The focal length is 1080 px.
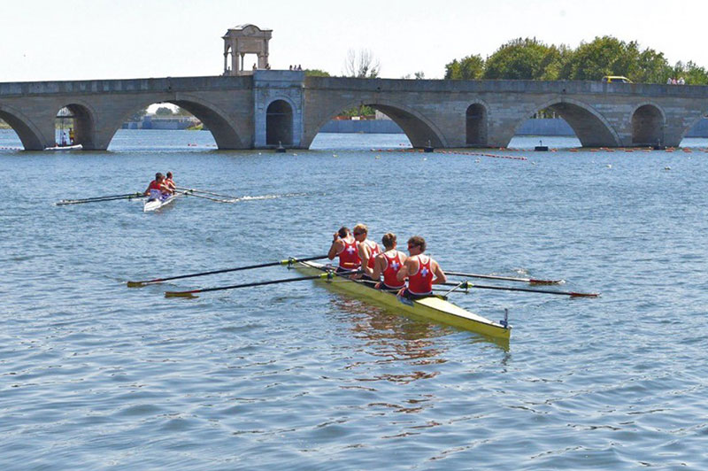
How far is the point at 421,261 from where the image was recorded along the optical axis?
55.3ft

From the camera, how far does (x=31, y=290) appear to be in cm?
1959

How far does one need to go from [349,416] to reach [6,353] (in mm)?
5297

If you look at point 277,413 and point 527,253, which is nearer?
point 277,413

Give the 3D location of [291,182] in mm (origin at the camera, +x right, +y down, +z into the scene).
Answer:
(-2766, -2334, 47875)

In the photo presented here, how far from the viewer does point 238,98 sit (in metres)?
69.7

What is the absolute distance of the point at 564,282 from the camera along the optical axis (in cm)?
2064

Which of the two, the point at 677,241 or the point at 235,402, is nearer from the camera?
the point at 235,402

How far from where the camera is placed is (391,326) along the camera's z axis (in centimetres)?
1670

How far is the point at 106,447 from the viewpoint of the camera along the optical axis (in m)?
10.7

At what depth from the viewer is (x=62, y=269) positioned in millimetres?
22453

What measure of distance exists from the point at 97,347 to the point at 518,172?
43835mm

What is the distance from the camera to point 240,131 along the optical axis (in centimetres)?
7075

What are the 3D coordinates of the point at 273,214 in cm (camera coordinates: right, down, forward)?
(-258, -67, 3475)

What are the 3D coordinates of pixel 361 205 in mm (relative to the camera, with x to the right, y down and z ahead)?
(268, -1054, 38406)

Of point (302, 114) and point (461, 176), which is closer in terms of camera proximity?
point (461, 176)

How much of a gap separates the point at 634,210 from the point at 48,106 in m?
40.0

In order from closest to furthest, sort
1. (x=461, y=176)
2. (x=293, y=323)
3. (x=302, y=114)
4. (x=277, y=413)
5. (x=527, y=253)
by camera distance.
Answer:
(x=277, y=413) < (x=293, y=323) < (x=527, y=253) < (x=461, y=176) < (x=302, y=114)

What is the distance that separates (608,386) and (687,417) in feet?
4.47

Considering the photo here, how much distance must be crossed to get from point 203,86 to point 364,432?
58.6m

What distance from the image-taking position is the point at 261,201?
3919 cm

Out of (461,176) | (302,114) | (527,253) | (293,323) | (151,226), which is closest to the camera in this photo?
(293,323)

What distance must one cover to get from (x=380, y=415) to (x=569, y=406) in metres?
2.14
